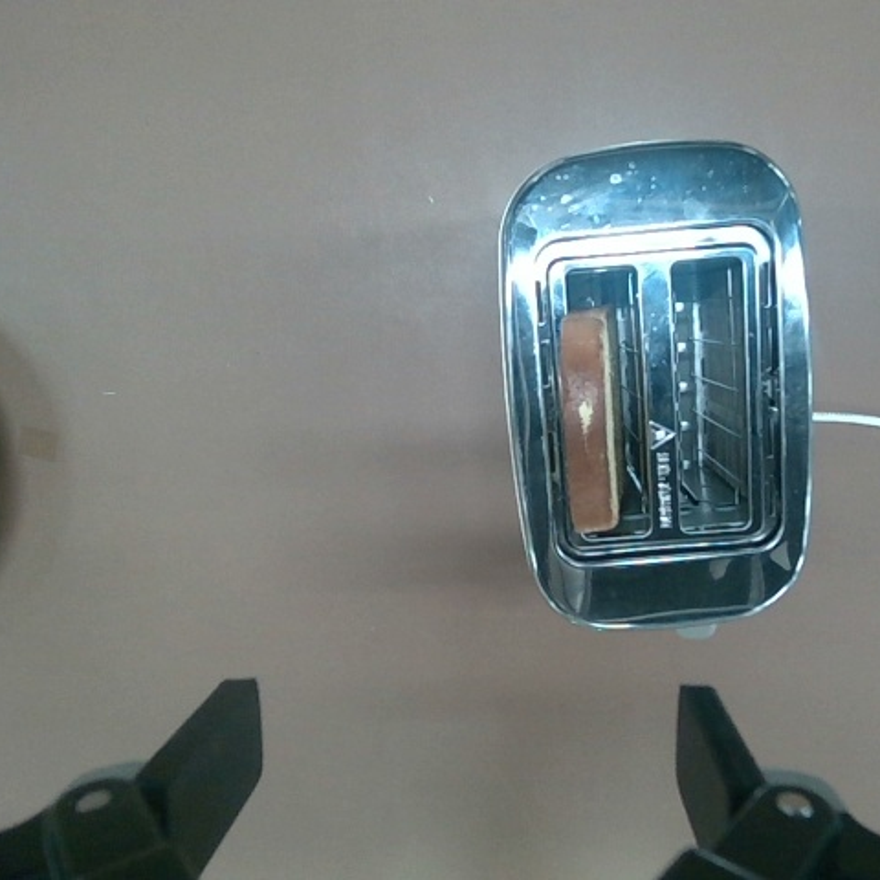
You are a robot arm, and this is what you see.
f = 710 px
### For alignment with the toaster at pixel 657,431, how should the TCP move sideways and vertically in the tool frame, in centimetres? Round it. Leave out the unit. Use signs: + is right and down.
8, -4

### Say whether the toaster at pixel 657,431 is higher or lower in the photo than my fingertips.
higher

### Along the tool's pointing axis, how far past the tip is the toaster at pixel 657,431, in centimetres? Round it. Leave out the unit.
21

